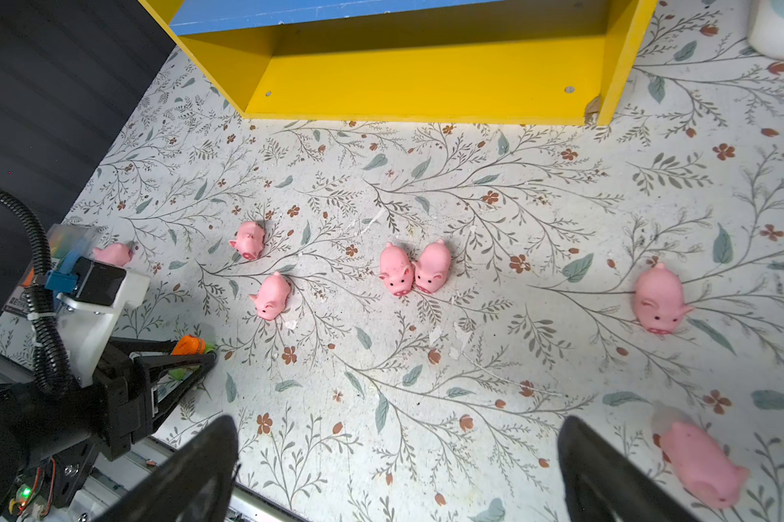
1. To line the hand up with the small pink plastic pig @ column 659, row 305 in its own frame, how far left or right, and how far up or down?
right: 20.0 centimeters, down: 5.8 centimeters
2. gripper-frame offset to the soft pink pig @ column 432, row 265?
right: 3.5 centimeters, down: 6.4 centimeters, forward: 20.6 centimeters
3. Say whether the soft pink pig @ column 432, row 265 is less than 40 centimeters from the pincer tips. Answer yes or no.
yes
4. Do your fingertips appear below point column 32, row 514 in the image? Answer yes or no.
no
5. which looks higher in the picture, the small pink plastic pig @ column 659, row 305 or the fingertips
the small pink plastic pig @ column 659, row 305
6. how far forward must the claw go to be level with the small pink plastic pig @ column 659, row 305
13.6 centimeters
